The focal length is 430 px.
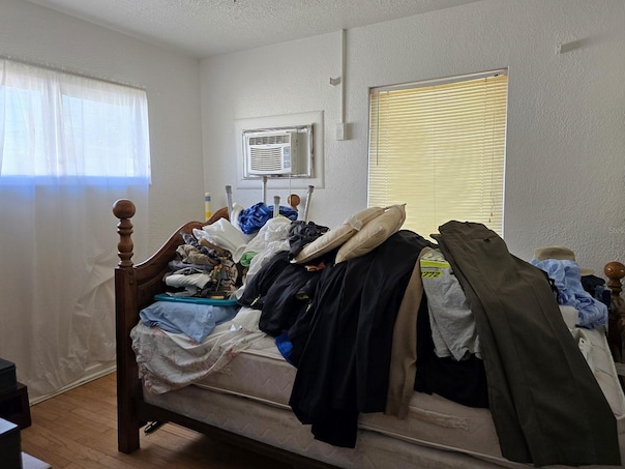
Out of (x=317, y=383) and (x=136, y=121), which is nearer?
(x=317, y=383)

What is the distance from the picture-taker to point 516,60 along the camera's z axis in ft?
8.20

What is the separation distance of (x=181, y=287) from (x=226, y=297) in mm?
240

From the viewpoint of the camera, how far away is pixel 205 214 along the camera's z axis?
3.66m

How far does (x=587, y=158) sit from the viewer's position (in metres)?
2.34

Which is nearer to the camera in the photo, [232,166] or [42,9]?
[42,9]

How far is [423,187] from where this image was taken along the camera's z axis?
2901 millimetres

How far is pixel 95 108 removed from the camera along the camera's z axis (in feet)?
9.42

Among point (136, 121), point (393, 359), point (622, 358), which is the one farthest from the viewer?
point (136, 121)

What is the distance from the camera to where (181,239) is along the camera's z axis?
7.63 ft

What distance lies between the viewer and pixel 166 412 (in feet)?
6.49

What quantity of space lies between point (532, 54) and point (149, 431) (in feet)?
9.71

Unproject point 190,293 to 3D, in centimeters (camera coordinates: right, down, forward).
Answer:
(-58, 28, 206)

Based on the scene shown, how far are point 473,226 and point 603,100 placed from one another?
45.6 inches

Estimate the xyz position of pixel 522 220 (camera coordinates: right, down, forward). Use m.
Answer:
(1.26, -0.09, 2.55)

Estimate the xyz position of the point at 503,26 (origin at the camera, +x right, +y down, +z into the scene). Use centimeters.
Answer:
(113, -123, 251)

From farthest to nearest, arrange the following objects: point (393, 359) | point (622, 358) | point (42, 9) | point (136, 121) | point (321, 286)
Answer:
1. point (136, 121)
2. point (42, 9)
3. point (622, 358)
4. point (321, 286)
5. point (393, 359)

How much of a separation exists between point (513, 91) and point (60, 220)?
9.50 feet

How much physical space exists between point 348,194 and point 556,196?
1.33 meters

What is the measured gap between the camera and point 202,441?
7.21ft

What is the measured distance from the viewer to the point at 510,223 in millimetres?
2589

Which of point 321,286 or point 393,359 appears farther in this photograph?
point 321,286

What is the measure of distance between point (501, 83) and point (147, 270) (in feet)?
7.56
